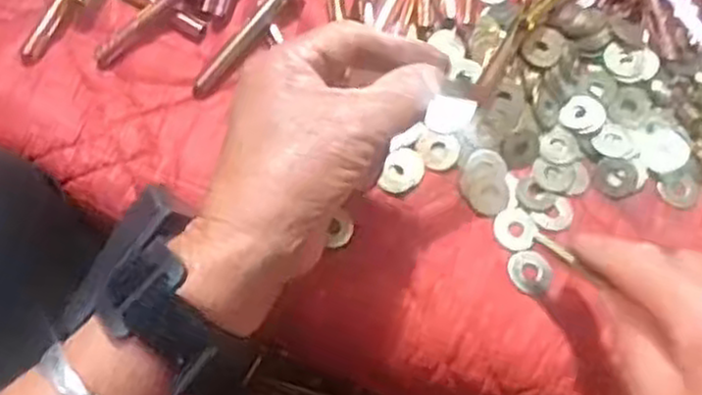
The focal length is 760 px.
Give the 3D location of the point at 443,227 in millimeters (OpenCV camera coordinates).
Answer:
(47, 15, 404)

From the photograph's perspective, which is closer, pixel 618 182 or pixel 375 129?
pixel 375 129

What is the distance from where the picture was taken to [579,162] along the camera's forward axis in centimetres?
42.5

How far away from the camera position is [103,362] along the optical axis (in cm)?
27.6

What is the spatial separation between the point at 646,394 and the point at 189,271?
0.183 meters

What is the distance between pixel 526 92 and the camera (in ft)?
1.374

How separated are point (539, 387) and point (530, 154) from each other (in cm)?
12.0

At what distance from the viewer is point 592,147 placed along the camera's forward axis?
42.7 cm

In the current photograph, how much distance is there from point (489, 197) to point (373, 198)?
0.200ft

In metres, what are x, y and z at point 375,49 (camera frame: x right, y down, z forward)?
(0.010, -0.063, 0.322)

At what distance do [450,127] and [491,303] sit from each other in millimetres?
94

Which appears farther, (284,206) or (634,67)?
(634,67)

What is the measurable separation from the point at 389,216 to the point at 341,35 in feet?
0.381

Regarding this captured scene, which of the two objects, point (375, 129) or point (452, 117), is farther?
point (452, 117)

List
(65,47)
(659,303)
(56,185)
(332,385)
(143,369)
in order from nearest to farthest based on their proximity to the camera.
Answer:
(143,369) < (659,303) < (56,185) < (65,47) < (332,385)

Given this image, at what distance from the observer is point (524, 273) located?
0.399 meters

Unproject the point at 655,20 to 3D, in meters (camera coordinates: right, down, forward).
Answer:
(0.172, -0.102, 0.445)

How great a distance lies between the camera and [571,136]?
427mm

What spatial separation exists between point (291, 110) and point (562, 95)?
7.94 inches

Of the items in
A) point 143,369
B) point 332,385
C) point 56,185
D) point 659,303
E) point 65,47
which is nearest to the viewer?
point 143,369

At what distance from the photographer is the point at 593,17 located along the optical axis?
44.3 centimetres

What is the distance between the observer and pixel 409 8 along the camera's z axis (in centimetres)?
43.4

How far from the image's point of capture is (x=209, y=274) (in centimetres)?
27.6
